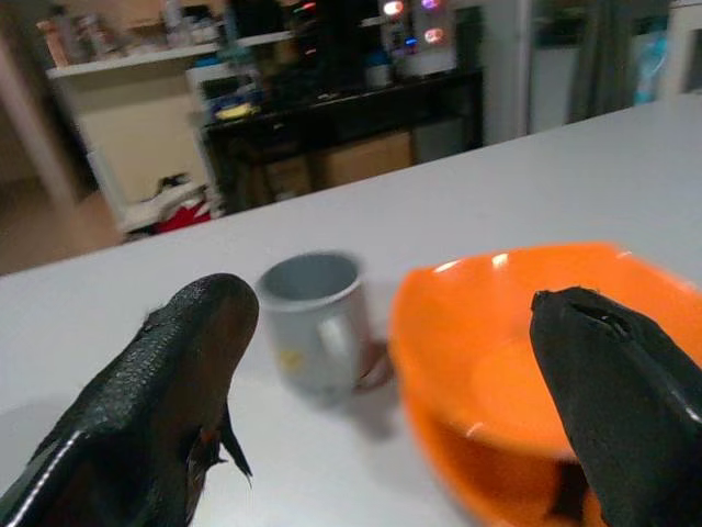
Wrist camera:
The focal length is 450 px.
Query: Find out if the point at (228, 357) is farther than 120 mm from the camera
Return a boolean.
Result: false
Query: is there a grey mug here
Return a boolean.
Result: true
